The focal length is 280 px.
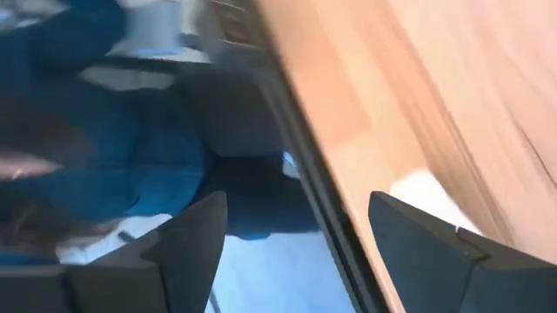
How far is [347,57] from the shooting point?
213 mm

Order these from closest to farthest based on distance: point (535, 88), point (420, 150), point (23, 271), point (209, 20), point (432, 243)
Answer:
1. point (23, 271)
2. point (432, 243)
3. point (535, 88)
4. point (420, 150)
5. point (209, 20)

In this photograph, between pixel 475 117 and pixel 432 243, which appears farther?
pixel 475 117

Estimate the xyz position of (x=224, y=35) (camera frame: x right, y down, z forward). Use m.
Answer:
(-0.042, -0.095, 0.221)

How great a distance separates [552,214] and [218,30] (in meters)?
0.241

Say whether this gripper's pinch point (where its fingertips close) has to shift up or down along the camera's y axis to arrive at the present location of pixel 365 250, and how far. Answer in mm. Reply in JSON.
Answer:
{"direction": "down", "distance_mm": 56}

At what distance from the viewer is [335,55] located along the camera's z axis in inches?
8.61

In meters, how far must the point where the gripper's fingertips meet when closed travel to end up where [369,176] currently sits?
0.119

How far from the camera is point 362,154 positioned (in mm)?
214

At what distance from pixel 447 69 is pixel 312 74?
0.327 ft

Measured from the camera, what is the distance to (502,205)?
16.1 centimetres

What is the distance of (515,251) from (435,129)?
13.4cm

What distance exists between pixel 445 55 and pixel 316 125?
104 millimetres

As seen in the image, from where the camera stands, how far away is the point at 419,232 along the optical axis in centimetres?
7.7

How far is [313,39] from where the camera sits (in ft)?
0.755

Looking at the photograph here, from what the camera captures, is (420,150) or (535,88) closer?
(535,88)

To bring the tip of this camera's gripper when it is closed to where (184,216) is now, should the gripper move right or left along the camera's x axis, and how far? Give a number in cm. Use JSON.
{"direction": "left", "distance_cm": 3.7}

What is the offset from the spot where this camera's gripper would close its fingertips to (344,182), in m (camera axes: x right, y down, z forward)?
(0.043, 0.002, 0.119)

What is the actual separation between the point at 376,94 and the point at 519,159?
0.091m

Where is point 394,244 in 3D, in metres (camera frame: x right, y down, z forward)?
(0.037, 0.028, 0.089)

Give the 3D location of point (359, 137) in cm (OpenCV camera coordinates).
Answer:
(6.2, -1.4, 21.5)

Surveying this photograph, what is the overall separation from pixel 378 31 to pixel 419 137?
7.9 centimetres

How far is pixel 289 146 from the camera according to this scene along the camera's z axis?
0.256 m

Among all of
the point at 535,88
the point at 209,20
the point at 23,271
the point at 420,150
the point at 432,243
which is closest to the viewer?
the point at 23,271

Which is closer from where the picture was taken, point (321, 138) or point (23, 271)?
point (23, 271)

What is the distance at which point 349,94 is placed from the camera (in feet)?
0.706

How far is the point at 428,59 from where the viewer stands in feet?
0.580
